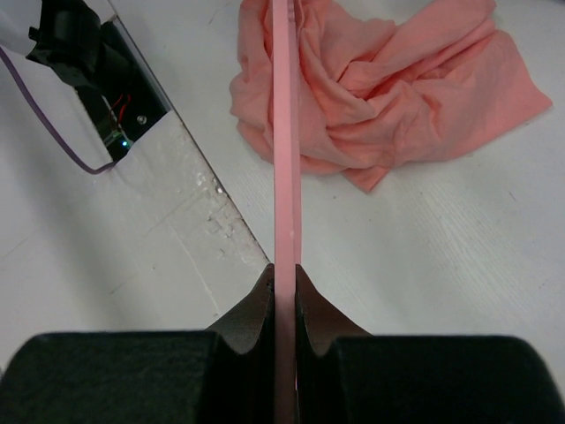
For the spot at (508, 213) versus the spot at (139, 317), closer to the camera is the spot at (508, 213).
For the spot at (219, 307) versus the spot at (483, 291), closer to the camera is the spot at (483, 291).
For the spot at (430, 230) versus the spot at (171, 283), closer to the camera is the spot at (430, 230).
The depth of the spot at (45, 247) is fifty-five centimetres.
